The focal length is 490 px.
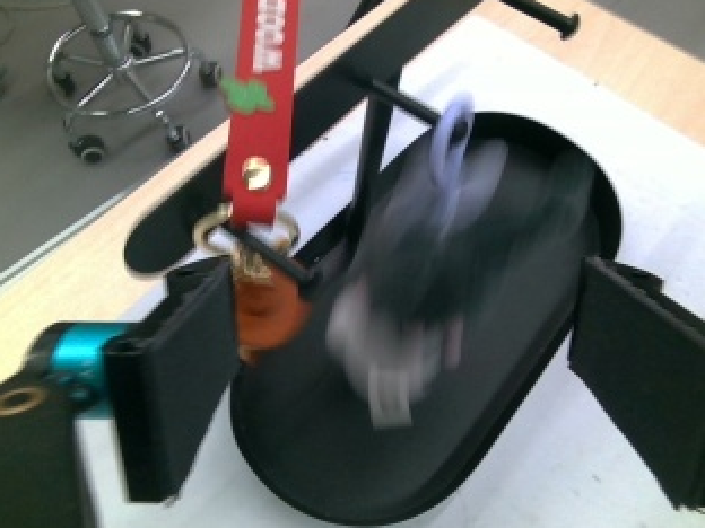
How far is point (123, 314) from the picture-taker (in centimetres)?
31.0

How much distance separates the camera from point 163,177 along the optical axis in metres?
0.385

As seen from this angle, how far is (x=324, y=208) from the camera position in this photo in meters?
0.353

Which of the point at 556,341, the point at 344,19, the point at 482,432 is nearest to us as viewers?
the point at 482,432

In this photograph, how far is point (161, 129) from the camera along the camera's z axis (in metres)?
1.192

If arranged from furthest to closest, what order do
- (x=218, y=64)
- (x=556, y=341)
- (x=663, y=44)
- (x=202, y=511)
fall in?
(x=218, y=64)
(x=663, y=44)
(x=556, y=341)
(x=202, y=511)

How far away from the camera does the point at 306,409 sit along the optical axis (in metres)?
0.288

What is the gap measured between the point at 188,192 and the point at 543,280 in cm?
26.5

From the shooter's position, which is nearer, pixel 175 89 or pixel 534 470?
pixel 534 470

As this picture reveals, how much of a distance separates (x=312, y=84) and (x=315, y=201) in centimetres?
20.4

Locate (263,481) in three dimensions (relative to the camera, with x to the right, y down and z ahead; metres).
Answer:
(-0.045, 0.111, 0.249)

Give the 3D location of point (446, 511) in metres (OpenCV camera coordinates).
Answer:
(0.052, 0.136, 0.268)

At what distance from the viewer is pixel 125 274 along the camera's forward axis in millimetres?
342

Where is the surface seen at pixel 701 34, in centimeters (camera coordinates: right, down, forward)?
(101.6, -66.8, 140.6)

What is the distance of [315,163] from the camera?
36.9 centimetres

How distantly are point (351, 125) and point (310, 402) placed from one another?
21.4 cm

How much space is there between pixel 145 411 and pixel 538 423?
0.270 metres

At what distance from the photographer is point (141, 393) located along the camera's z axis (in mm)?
71

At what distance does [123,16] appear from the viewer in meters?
1.148

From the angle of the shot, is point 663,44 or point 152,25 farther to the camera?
point 152,25

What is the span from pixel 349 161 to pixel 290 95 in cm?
23.9

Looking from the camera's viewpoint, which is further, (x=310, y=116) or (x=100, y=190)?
(x=100, y=190)

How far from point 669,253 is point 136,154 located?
1130 mm
